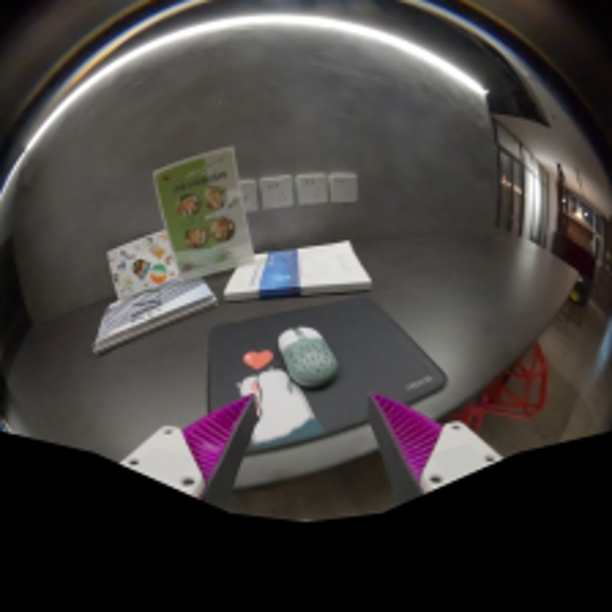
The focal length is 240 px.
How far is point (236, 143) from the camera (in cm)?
51.5
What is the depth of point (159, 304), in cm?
46.8
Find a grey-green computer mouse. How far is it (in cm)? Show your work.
Position in the image: (310, 359)
Opposite edges: (289, 365), (325, 347)
Size in pixels = sqrt((325 - 289)**2 + (365 - 347)**2) = 40 px
Physical size ~ 5.1 cm
Distance = focal length * physical size / size in pixels = 240 * 5.1 / 40 = 30.6 cm
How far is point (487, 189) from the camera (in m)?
0.805
